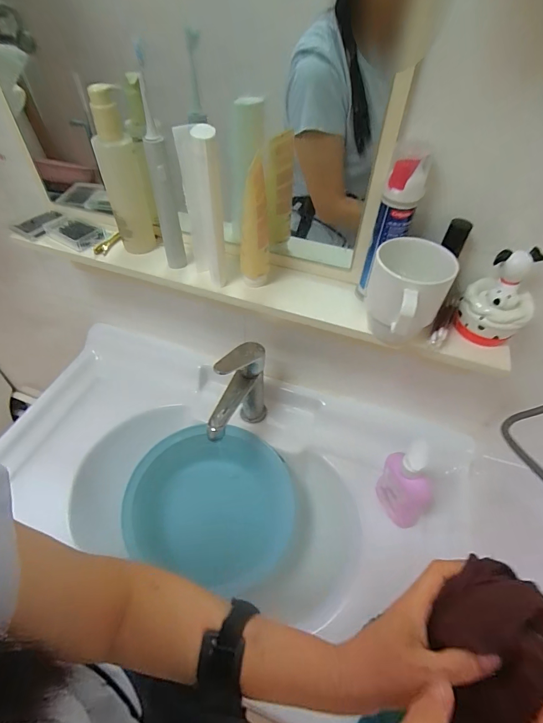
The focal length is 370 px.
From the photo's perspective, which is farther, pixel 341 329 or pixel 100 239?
pixel 100 239

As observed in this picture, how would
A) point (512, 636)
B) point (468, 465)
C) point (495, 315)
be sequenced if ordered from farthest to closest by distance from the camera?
point (468, 465) > point (495, 315) > point (512, 636)

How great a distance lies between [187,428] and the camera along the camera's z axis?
70.3cm

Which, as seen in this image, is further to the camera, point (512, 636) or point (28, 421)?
point (28, 421)

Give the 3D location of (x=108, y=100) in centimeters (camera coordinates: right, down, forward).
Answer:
(-18.4, -29.5, 41.5)

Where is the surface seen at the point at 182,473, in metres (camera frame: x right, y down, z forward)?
(-0.165, 0.207, 0.681)

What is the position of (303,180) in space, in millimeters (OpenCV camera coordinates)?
(76, -435, 882)

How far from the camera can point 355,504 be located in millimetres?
633

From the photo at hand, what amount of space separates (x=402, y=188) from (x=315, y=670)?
1.433ft

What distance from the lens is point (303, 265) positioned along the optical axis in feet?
1.666

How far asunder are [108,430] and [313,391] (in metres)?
0.417

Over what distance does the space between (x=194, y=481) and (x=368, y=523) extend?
0.314 m

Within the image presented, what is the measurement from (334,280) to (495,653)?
16.03 inches

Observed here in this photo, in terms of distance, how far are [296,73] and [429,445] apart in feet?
2.543

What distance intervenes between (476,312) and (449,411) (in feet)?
0.887

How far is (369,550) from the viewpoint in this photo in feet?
1.944

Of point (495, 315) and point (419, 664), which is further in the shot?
point (495, 315)

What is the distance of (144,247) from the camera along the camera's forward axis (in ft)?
1.761

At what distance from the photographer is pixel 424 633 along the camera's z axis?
0.942ft

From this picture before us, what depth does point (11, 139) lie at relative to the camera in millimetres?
596

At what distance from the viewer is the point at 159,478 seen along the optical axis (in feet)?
2.213

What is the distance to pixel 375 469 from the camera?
0.647 metres

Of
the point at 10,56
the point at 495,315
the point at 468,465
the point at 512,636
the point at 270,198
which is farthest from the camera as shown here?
the point at 10,56
